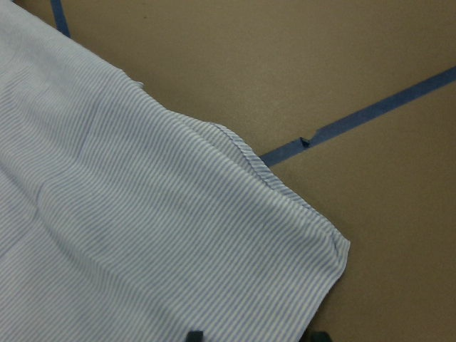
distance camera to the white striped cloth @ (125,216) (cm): 19.0
